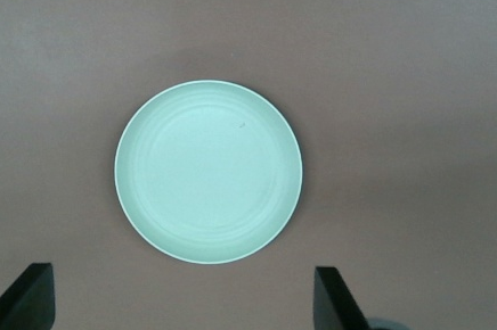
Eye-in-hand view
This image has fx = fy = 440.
Prompt: Depth estimate for the green plate, please.
Response: 0.555 m.

Prompt: Would the green plate go between two walls 0.1 m apart?
Response: No.

